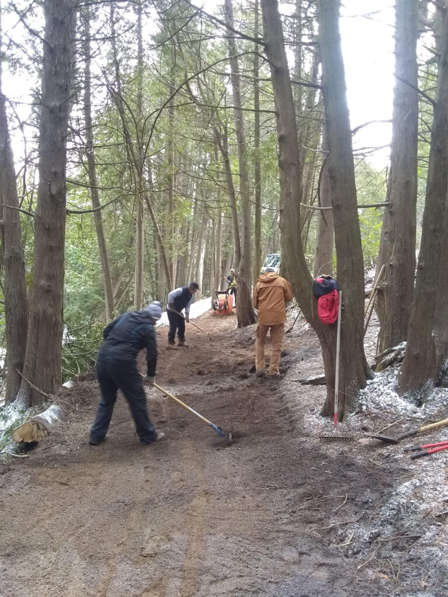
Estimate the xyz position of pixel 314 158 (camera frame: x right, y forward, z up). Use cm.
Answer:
(268, 1338, 415)

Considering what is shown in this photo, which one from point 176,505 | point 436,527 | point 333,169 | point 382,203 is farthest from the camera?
point 382,203

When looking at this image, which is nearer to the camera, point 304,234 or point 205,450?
point 205,450

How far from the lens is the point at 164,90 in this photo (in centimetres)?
1335

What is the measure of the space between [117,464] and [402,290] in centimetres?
435

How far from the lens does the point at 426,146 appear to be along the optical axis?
15.4 m

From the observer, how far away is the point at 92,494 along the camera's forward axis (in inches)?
172

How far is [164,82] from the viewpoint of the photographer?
8.12 meters

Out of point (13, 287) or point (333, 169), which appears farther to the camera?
point (13, 287)

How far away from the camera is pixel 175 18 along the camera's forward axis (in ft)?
19.0

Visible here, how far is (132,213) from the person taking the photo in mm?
8367

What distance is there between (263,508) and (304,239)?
11690mm

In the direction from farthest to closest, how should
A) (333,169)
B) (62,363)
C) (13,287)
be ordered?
(62,363) > (13,287) > (333,169)

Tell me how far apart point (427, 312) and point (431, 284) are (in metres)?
0.32

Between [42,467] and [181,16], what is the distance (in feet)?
21.1

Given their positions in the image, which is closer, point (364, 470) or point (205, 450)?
point (364, 470)

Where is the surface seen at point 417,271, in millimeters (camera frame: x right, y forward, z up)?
(2217, 5191, 311)

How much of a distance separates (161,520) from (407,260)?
15.3 ft

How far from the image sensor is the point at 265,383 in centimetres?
805

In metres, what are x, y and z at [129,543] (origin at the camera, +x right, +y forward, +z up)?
(-0.73, 3.46, -1.88)

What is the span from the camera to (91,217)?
14.4m

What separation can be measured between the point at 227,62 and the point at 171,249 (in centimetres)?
1088

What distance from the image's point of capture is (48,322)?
7.07 m
